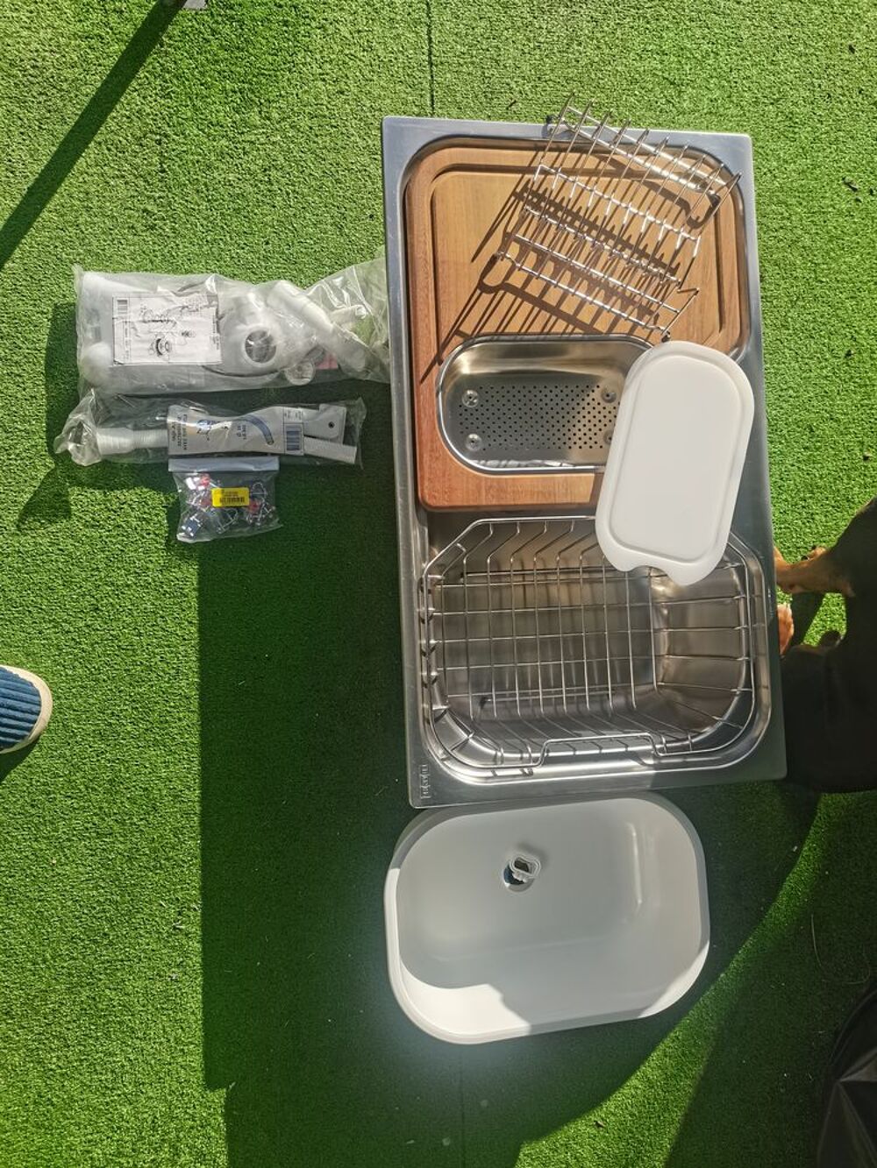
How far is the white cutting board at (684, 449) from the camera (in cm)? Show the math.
Edges: (700, 344), (652, 569)
Actual span ≈ 29.7 cm
Span in the image = √((700 - 652)² + (569 - 344)²) = 230 px
Focal length ≈ 880 px
Depth = focal length × actual span / span in the image = 880 × 29.7 / 230 = 113.6 cm
